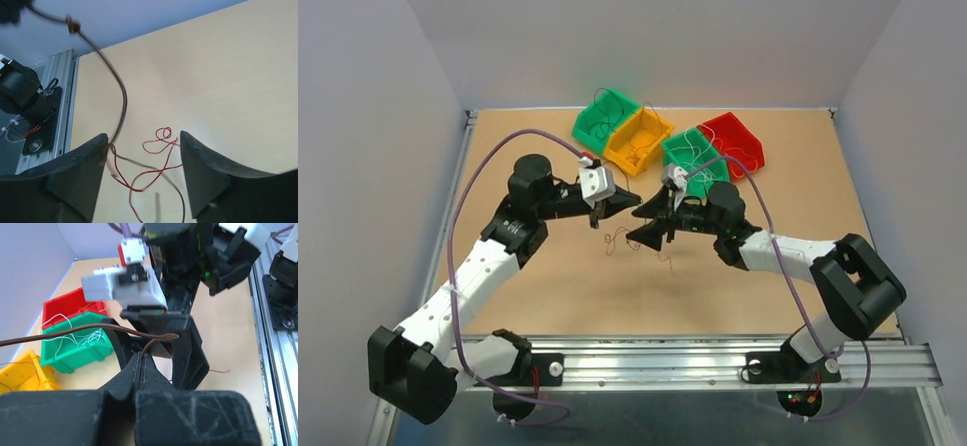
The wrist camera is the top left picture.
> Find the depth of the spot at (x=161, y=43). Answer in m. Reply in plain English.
The spot at (x=161, y=43) appears at a camera distance of 0.533 m.
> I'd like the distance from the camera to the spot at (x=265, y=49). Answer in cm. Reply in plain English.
Seen from the camera, the spot at (x=265, y=49) lies at a depth of 41.7 cm.
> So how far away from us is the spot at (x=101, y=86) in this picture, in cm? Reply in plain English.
Looking through the camera, the spot at (x=101, y=86) is about 48.7 cm away.
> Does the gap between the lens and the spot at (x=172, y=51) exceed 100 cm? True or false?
false
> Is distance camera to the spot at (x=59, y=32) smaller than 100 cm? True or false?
true
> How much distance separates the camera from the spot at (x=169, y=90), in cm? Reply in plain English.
The z-distance from the camera to the spot at (x=169, y=90) is 41.8 cm.
